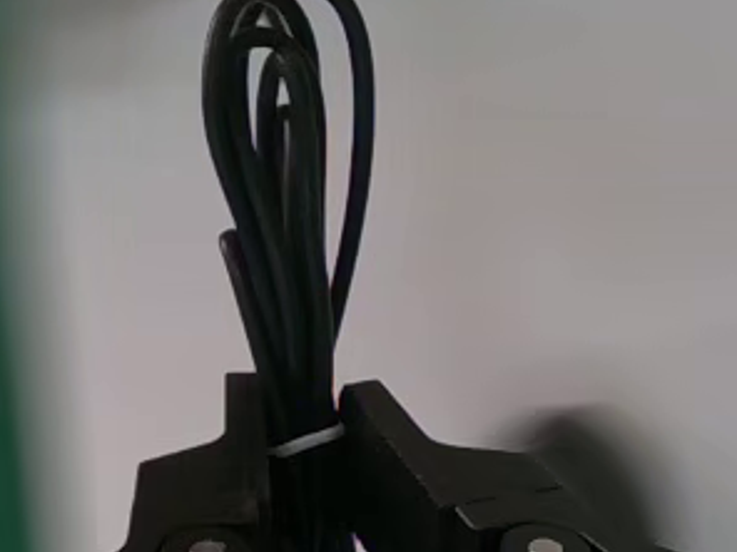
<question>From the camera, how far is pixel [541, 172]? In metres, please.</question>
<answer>About 0.361 m</answer>
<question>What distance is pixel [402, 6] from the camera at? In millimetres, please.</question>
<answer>About 385 mm</answer>
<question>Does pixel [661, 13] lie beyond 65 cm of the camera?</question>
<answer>No</answer>
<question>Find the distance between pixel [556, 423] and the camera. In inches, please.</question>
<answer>About 14.0 in</answer>
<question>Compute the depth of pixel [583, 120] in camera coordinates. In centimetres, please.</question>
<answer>About 35.5 cm</answer>
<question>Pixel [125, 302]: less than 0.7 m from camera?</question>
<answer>Yes</answer>
